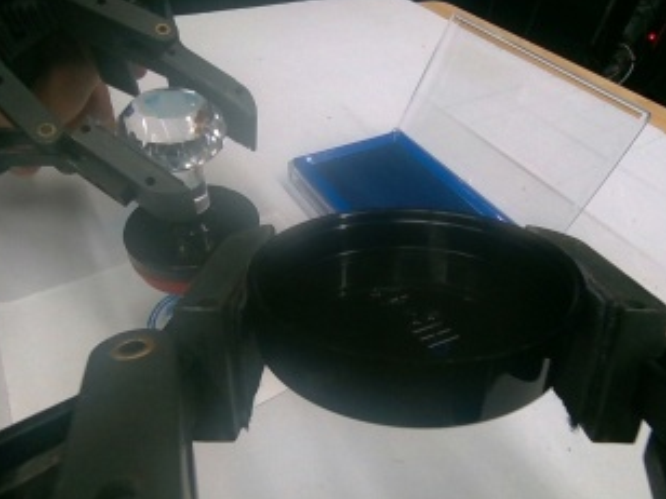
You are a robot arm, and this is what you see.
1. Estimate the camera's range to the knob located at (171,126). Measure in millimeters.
About 155 mm
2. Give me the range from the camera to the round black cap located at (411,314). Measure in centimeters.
About 11.5 cm
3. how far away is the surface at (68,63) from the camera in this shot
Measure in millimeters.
About 201 mm
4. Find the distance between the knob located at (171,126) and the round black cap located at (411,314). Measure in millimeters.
About 99 mm
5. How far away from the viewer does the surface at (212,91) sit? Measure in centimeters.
About 16.9 cm
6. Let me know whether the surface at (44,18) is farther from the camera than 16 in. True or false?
False
